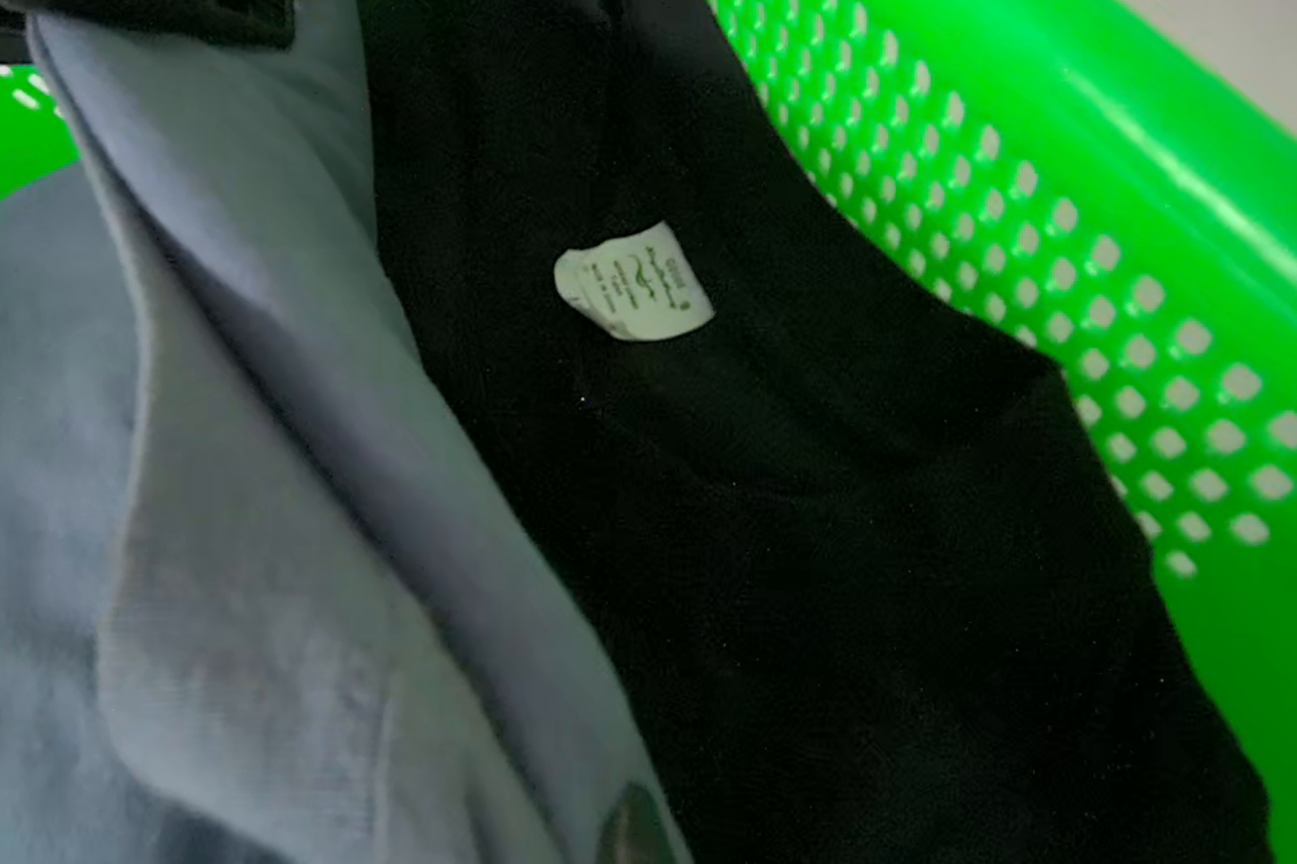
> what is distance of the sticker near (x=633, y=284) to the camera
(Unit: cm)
21.4 centimetres
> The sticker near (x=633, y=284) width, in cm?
2.9 centimetres
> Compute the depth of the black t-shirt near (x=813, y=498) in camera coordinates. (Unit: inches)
7.1 inches
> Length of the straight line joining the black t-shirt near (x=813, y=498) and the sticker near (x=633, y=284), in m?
0.062 metres
